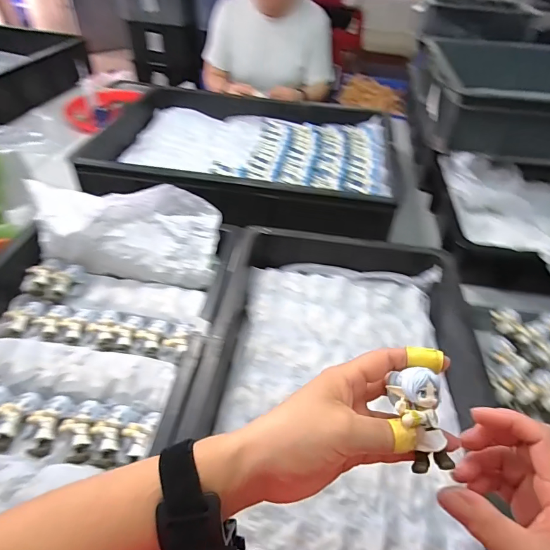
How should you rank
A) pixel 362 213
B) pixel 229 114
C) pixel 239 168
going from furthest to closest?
pixel 229 114
pixel 239 168
pixel 362 213

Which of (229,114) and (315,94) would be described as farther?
(315,94)

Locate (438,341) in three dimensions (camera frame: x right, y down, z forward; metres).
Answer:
(0.229, 0.093, 0.535)

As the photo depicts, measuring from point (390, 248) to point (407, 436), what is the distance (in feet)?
1.353

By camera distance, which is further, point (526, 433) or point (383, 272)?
point (383, 272)

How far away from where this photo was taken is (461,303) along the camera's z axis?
488mm

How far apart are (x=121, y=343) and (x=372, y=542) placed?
37.0 centimetres

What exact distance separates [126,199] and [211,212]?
0.128 m

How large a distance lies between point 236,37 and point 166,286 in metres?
1.082

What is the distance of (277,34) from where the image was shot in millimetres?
1246

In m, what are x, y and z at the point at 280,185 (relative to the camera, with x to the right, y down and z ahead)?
(0.010, -0.161, 0.690)

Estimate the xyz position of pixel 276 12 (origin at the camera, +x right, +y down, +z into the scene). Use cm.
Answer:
(0.5, -82.4, 120.2)

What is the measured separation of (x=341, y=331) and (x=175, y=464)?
0.345 metres

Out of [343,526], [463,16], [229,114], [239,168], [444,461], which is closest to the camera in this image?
[444,461]

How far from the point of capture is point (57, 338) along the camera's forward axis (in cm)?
53.0

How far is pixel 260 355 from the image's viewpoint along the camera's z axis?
49.3 centimetres

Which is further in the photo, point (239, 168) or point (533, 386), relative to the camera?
point (239, 168)

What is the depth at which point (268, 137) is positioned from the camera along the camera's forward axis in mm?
877

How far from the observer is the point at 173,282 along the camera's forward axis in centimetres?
57.7

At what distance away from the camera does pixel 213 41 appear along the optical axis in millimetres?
1331

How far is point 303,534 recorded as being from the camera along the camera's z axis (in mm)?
348

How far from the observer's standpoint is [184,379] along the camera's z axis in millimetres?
394

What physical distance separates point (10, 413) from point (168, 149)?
0.590 metres
